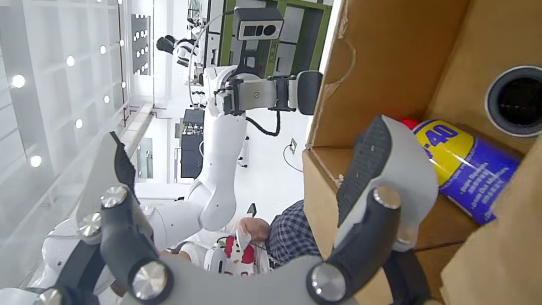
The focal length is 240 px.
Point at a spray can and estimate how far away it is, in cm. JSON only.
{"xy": [466, 169], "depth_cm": 19.0}
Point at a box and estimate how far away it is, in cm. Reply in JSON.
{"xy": [387, 15], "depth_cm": 23.3}
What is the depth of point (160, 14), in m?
6.017
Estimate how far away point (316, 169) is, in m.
0.273
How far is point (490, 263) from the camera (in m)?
0.105
